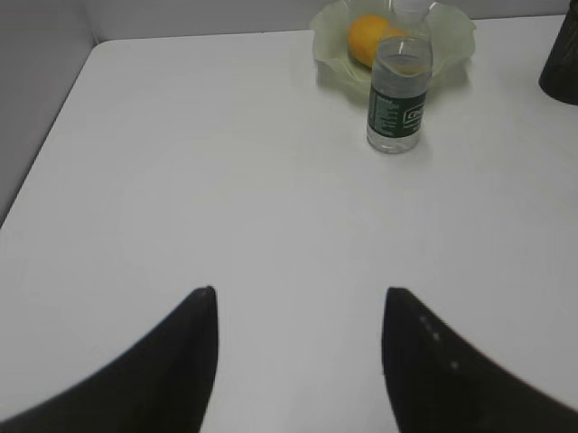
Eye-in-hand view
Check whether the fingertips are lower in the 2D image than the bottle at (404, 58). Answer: yes
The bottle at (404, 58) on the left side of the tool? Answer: no
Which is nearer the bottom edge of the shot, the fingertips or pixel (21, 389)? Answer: pixel (21, 389)
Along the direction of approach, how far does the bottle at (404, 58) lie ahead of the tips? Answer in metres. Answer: approx. 0.343 meters
